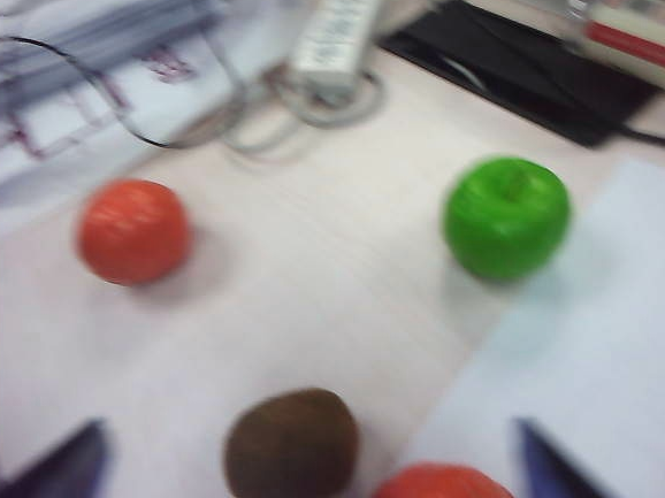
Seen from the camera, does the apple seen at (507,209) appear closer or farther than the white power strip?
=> Closer.
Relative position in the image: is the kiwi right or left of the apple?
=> Left.
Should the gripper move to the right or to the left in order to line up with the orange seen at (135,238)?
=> Left.
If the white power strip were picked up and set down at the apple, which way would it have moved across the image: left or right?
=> Right.
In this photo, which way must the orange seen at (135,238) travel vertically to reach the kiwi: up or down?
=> Down.
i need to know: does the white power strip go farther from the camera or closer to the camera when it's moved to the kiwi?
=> Closer.
